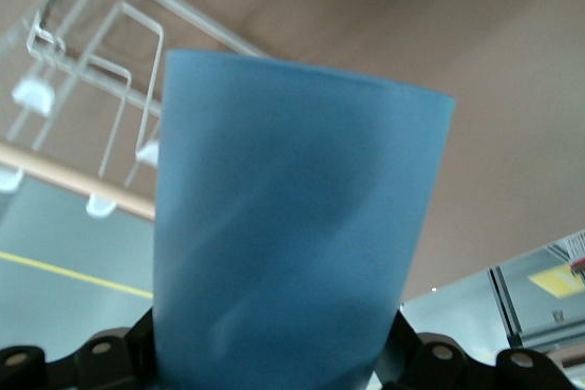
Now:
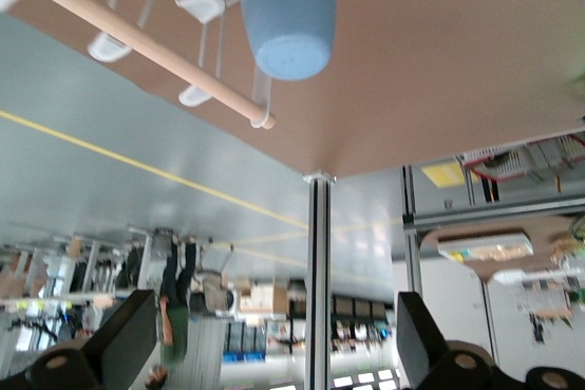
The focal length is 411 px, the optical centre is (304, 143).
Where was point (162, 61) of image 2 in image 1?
[134, 208]
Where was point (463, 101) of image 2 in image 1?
[501, 194]
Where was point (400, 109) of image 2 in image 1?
[437, 214]
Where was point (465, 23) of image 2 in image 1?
[459, 117]
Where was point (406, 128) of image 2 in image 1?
[453, 233]
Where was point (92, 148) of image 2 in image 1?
hidden
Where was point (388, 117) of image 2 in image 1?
[428, 225]
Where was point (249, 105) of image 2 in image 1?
hidden
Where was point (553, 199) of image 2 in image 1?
out of view
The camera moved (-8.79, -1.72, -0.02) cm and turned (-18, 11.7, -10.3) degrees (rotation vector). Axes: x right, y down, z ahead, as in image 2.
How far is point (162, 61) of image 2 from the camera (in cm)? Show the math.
Match in image 1: (134, 208)
Lens distortion: small
Corrected for the turn = (134, 208) rotated by (18, -11.7, 10.3) degrees = (24, 34)
Shift in x = 24 - 162 = -138 px
Pixels from centre = 24 - 304 = -280 px
Depth = (focal length * move right - pixels from centre * move ahead) / shift = (411 * (-8.79) - (-280) * (-0.02)) / (-138) = (-3612.69 - 5.6) / (-138) = -3618.29 / (-138) = 26.2 cm
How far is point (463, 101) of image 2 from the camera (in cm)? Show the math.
Match in image 1: (501, 194)
Lens distortion: small
Corrected for the turn = (501, 194) rotated by (18, -11.7, 10.3) degrees = (406, 90)
Shift in x = 406 - 463 = -57 px
Pixels from centre = 406 - 304 = 102 px
Depth = (focal length * move right - pixels from centre * move ahead) / shift = (411 * (-8.79) - 102 * (-0.02)) / (-57) = (-3612.69 - (-2.04)) / (-57) = -3610.65 / (-57) = 63.3 cm
